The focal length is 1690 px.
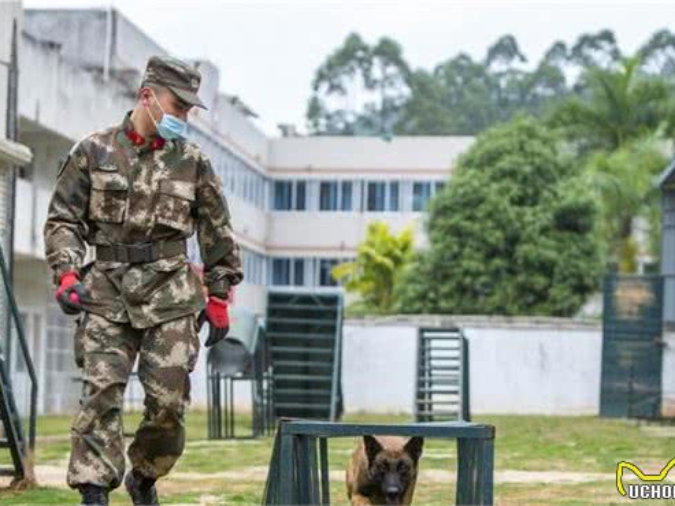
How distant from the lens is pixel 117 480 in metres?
7.82

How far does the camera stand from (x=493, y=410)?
34.1 metres

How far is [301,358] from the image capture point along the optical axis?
2539 centimetres

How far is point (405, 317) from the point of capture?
3536cm

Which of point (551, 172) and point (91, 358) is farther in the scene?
point (551, 172)

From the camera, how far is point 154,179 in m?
8.22

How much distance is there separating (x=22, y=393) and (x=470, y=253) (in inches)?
1184

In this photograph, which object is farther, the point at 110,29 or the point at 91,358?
the point at 110,29

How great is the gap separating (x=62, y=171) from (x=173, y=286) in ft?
2.60

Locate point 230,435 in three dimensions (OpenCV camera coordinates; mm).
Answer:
(-1441, 2467, 22786)

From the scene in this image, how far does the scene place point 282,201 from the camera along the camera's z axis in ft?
199

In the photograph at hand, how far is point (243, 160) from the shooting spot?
53.5m

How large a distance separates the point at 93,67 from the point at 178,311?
32892 millimetres

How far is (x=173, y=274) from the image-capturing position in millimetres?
8228

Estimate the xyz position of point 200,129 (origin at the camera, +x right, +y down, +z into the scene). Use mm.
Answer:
(-3581, -3241, 44161)

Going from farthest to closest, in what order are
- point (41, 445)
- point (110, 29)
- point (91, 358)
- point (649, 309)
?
point (110, 29) → point (649, 309) → point (41, 445) → point (91, 358)

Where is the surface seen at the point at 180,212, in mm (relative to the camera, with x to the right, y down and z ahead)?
(-772, -198, 8276)

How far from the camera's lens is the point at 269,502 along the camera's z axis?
25.3 ft

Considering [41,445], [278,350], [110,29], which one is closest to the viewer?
[41,445]

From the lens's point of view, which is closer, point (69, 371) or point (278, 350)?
point (278, 350)

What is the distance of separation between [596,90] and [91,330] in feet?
157

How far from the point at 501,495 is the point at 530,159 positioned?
36.6m

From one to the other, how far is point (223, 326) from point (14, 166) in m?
13.7
